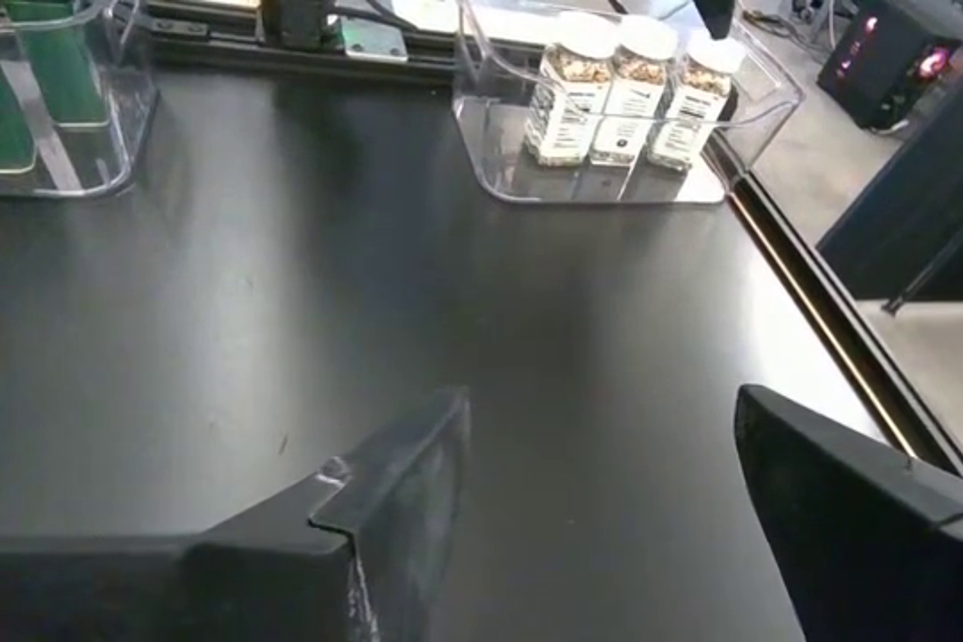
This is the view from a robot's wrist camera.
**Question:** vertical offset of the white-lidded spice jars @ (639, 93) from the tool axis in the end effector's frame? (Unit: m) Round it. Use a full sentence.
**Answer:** The up/down move of the end effector in its own frame that lines it up with the white-lidded spice jars @ (639, 93) is 0.06 m up.

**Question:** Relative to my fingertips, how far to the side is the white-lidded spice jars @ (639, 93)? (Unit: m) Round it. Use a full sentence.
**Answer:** Compared with the fingertips, the white-lidded spice jars @ (639, 93) sits off to the side by 0.05 m right.

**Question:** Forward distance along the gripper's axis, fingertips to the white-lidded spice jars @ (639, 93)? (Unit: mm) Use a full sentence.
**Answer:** Projected onto the approach axis, the distance from the fingertips to the white-lidded spice jars @ (639, 93) comes to 386 mm.

